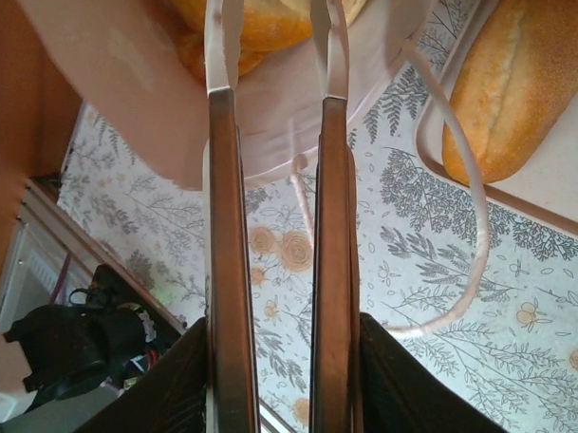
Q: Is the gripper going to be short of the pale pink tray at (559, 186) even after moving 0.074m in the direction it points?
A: yep
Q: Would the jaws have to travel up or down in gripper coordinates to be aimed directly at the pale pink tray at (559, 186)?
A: down
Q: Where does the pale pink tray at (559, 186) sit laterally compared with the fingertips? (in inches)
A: 7.7in right
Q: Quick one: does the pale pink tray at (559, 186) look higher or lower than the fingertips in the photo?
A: higher
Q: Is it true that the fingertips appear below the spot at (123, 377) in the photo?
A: nope
